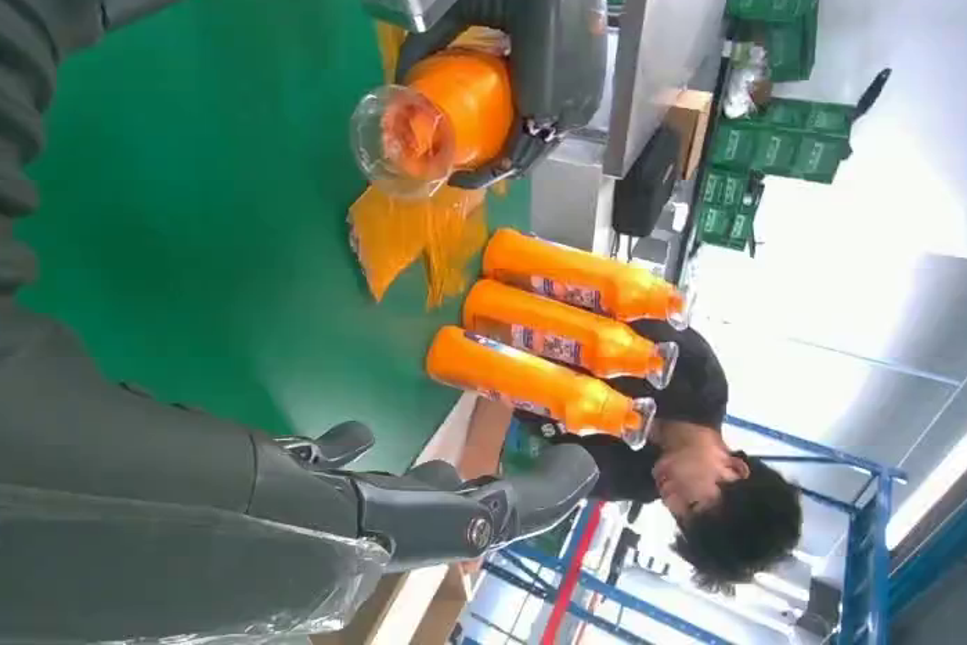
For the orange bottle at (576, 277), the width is 3 inches.
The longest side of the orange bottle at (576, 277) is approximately 11 inches.
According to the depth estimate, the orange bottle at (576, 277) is 31 inches from the camera.
